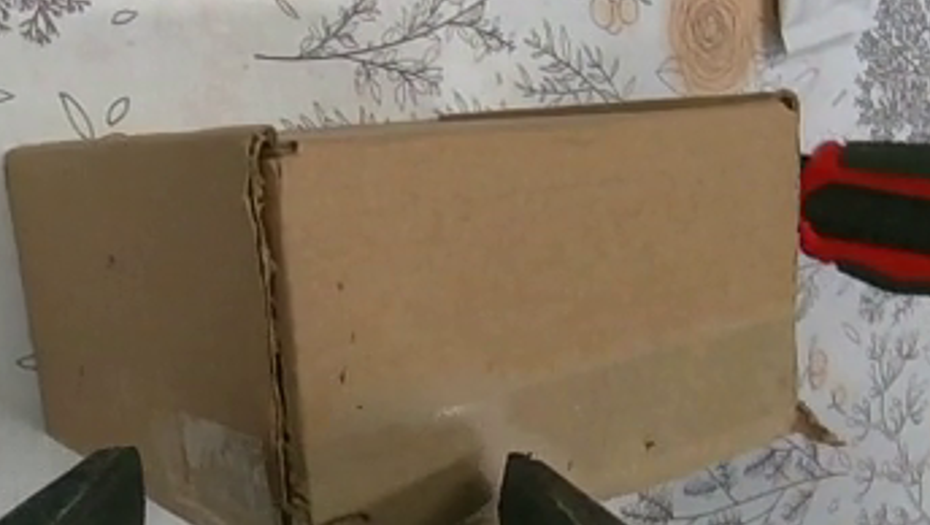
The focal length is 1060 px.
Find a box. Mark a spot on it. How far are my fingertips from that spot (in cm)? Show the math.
Where the fingertips would meet: pixel (320, 479), depth ≈ 14.9 cm
Box: pixel (325, 326), depth ≈ 13.5 cm
Ahead = object depth - fingertip depth = 13.5 - 14.9 = -1.4 cm
Right of the fingertips ≈ 0.1 cm
Down from the fingertips ≈ -2.1 cm
Straight-line distance = √(ahead² + right² + down²) = √((-1.4)² + 0.1² + (-2.1)²) = 2.5 cm
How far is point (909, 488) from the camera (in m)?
0.420
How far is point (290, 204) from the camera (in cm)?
13.1
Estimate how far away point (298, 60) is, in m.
0.245
